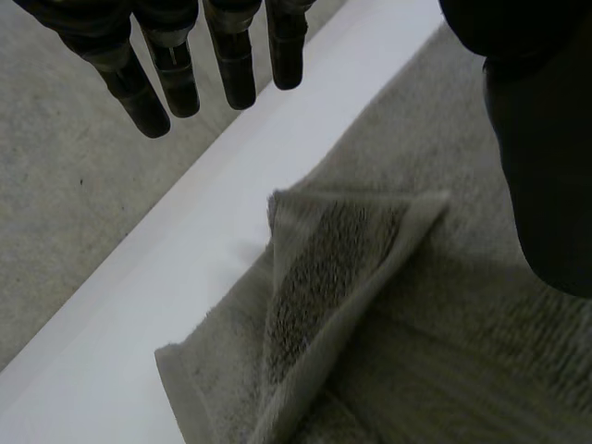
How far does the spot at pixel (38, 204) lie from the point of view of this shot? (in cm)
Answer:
49.8 centimeters
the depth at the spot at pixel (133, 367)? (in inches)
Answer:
10.5 inches
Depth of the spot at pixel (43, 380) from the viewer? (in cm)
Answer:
36.0 centimeters
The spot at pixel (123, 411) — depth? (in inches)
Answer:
9.3 inches
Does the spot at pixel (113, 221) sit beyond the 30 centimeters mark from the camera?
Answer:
yes
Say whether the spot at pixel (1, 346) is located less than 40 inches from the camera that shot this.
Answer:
yes
